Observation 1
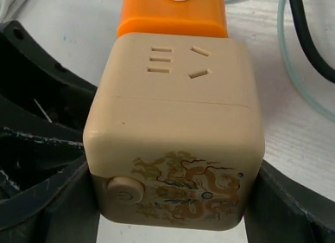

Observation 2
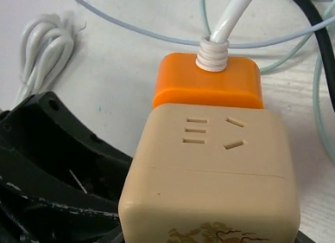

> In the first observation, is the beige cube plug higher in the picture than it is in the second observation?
Yes.
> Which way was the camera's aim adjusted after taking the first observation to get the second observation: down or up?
Up.
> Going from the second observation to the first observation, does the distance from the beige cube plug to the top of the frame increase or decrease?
Decrease.
